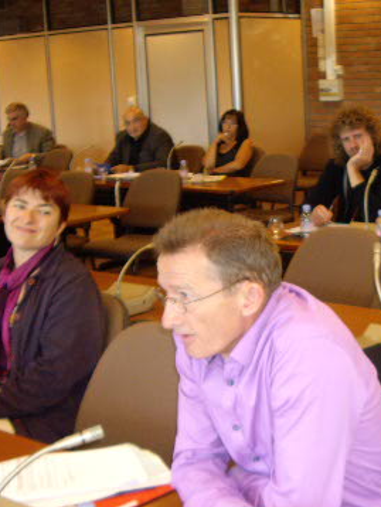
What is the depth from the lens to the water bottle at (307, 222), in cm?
495.8
